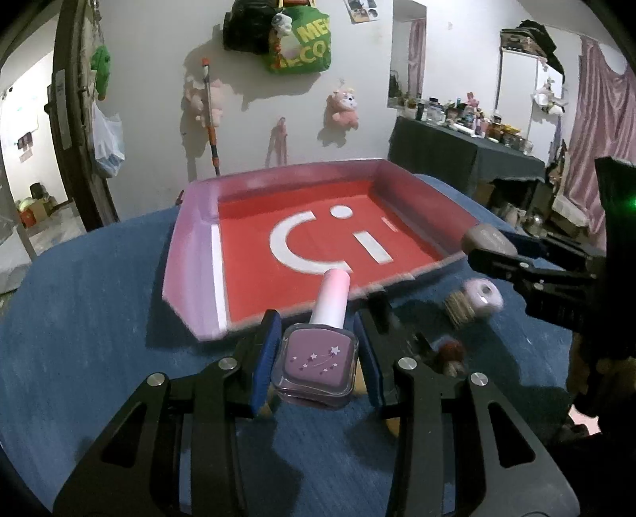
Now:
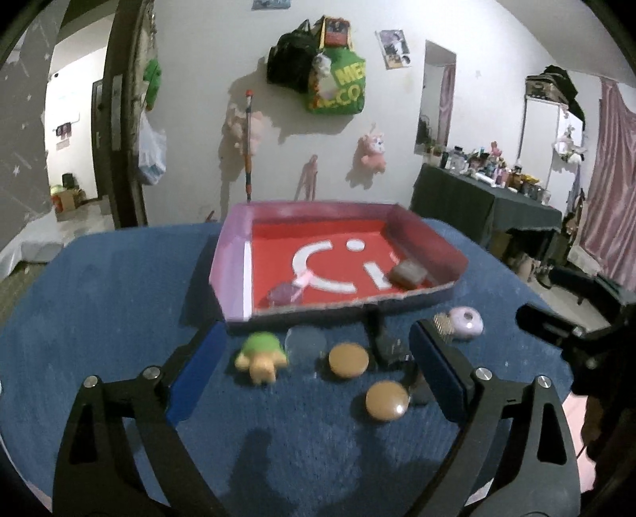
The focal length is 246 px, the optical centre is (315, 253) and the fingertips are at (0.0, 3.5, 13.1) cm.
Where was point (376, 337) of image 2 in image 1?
[385, 333]
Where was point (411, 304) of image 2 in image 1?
[419, 282]
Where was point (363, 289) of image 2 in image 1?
[360, 267]
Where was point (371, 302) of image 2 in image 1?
[376, 289]
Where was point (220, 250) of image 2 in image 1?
[176, 245]
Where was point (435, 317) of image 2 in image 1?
[451, 296]
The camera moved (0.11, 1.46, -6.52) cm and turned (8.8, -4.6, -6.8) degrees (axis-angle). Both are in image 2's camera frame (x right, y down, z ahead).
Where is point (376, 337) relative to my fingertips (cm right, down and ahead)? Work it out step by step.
Same point in image 1: (385, 333)
Lens distortion: small
Corrected for the turn = (385, 333) rotated by (-8.8, 4.6, 6.8) degrees = (399, 390)
Shift in y = 390 - 337 = 53 px
Pixels from centre = 390 - 253 = 137 px
Depth = (focal length · move down - pixels from centre · move ahead) / shift = (246 · 1.46 - 137 · (-6.52)) / 53 = (359.16 - (-893.24)) / 53 = 1252.4 / 53 = 23.6 cm
Right of the camera ≈ 6.2 cm
Down from the camera ≈ 8.6 cm
Offset = (right, down, depth) - fingertips = (6.2, 8.6, 23.6) - (0.0, 3.5, 13.1) = (6.2, 5.1, 10.5) cm
Would closing now pinch that exact spot? no
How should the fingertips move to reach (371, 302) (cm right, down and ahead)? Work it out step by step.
Same point in image 1: (376, 289)
Lens distortion: small
Corrected for the turn = (376, 289) rotated by (-8.8, 4.6, 6.8) degrees = (393, 339)
Shift in y = 339 - 302 = 37 px
Pixels from centre = 339 - 253 = 86 px
Depth = (focal length · move down - pixels from centre · move ahead) / shift = (246 · 1.46 - 86 · (-6.52)) / 37 = (359.16 - (-560.72)) / 37 = 919.88 / 37 = 24.9 cm
Right of the camera ≈ 5.9 cm
Down from the camera ≈ 5.1 cm
Offset = (right, down, depth) - fingertips = (5.9, 5.1, 24.9) - (0.0, 3.5, 13.1) = (5.9, 1.6, 11.8) cm
Would closing now pinch that exact spot? no
